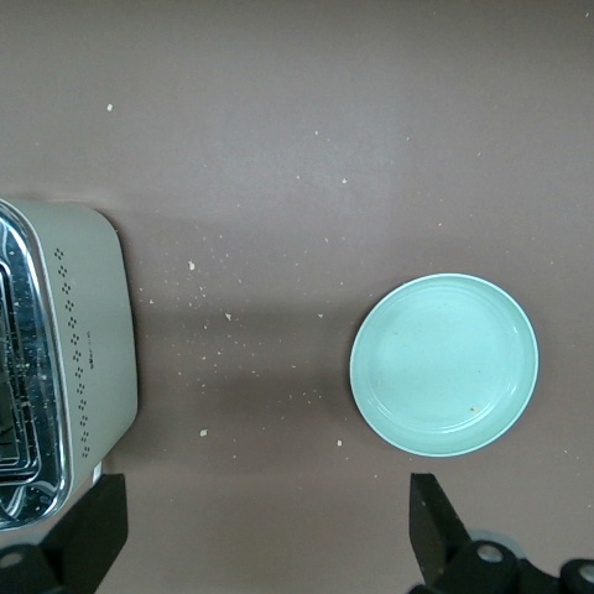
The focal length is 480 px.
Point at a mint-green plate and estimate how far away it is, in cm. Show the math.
Position in the image: (446, 349)
Opposite edges: (350, 365), (537, 365)
Size in pixels = 537 − 350 = 187 px
Physical size ≈ 19.9 cm
Distance = focal length × physical size ÷ size in pixels = 480 × 19.9 ÷ 187 = 51.1 cm
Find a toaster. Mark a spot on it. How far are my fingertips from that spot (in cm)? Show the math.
Where the fingertips would meet: at (269, 483), depth ≈ 16.4 cm
Toaster: at (19, 281), depth ≈ 32.2 cm
Forward = object depth − fingertip depth = 32.2 − 16.4 = 15.8 cm
Right of the fingertips ≈ -17.9 cm
Down from the fingertips ≈ -7.6 cm
Total distance = √(forward² + right² + down²) = √(15.8² + (-17.9)² + (-7.6)²) = 25.1 cm
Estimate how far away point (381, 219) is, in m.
0.500
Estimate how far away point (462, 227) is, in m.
0.503
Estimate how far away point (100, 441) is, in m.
0.413
